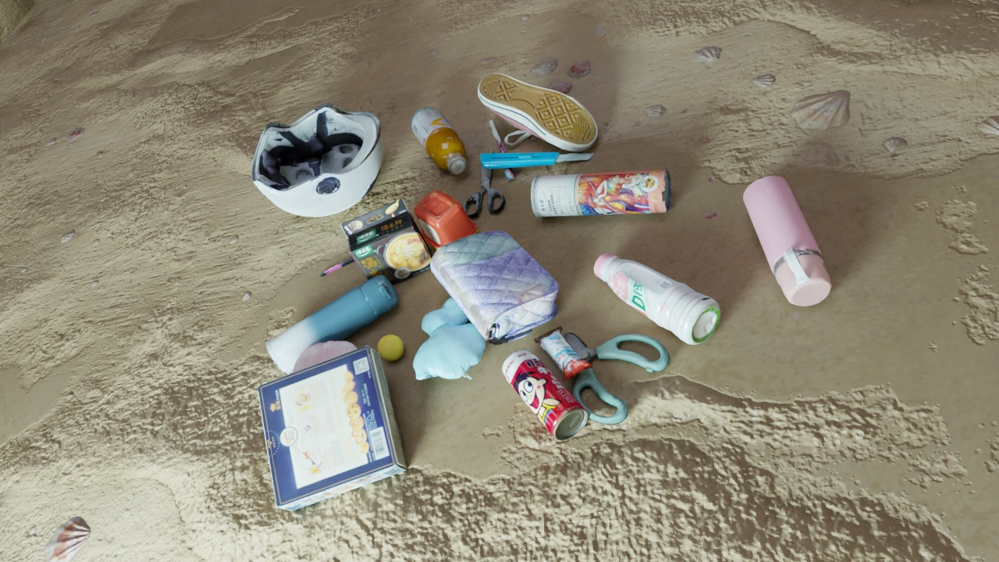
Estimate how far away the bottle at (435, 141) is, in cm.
137.2
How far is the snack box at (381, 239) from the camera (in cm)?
118.6
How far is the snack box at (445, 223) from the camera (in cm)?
121.8
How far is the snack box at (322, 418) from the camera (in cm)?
101.0
